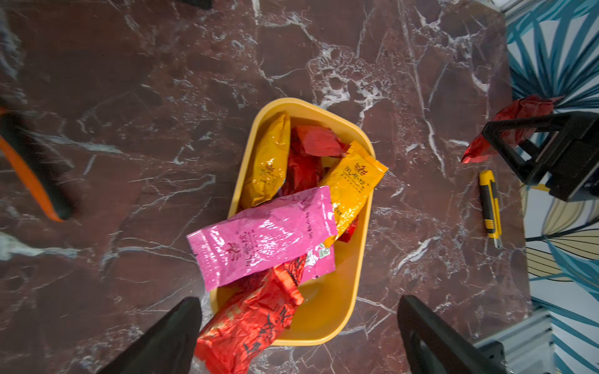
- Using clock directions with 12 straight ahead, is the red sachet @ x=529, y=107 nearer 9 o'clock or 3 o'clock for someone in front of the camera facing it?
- 9 o'clock.
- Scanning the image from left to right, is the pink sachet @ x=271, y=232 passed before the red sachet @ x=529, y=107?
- Yes.
